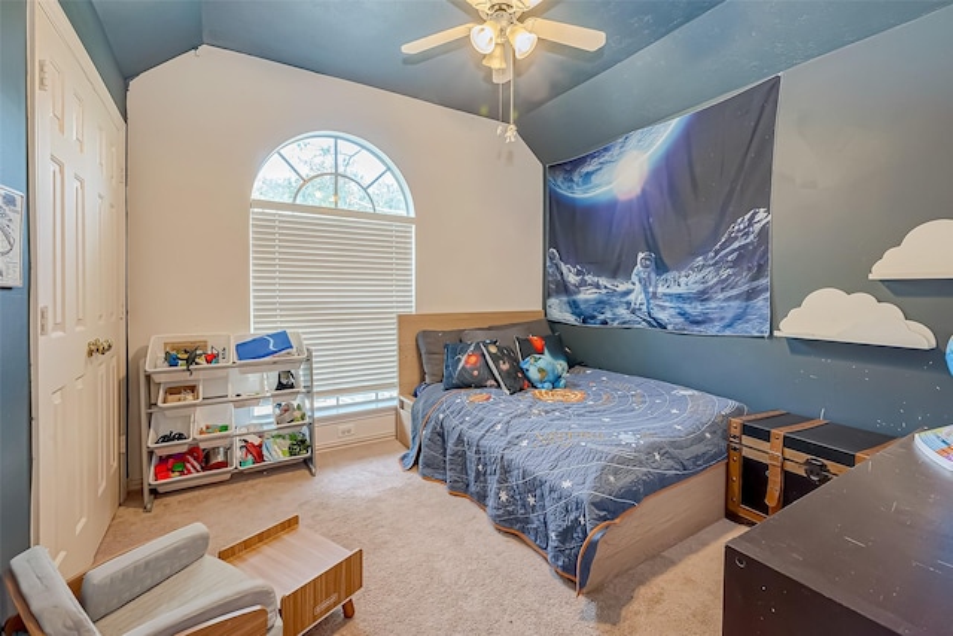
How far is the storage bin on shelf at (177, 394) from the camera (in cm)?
260.7
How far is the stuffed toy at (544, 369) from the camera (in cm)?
319.7
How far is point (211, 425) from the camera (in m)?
2.697
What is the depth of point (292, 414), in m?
2.898
